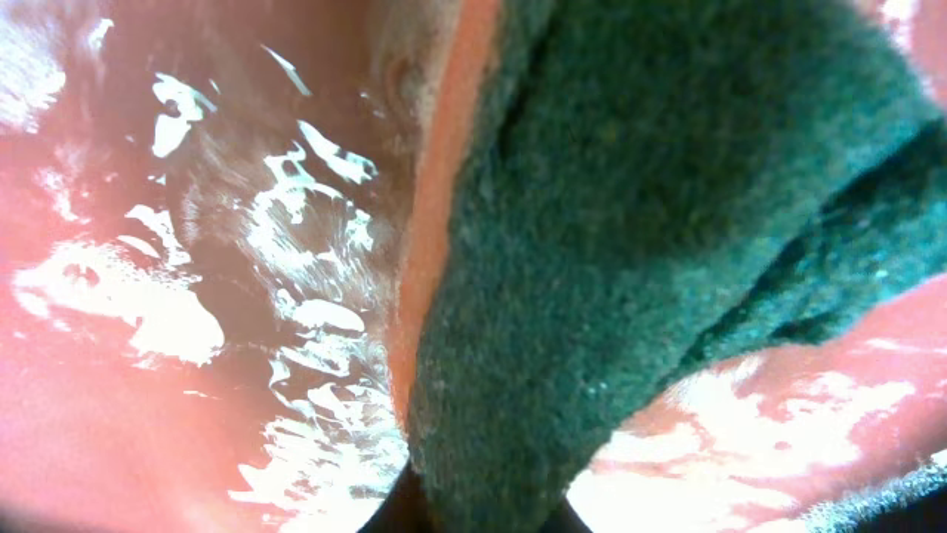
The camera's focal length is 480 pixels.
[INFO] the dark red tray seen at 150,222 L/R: Left
